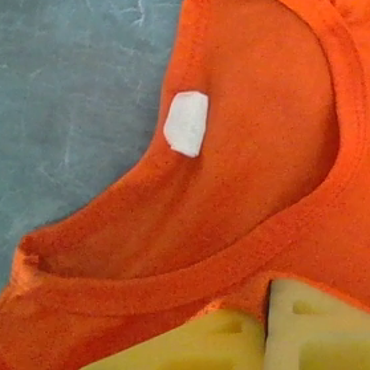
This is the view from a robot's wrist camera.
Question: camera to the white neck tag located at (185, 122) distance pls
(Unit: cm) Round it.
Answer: 21 centimeters

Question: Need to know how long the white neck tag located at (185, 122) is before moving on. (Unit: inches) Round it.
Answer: 1 inch

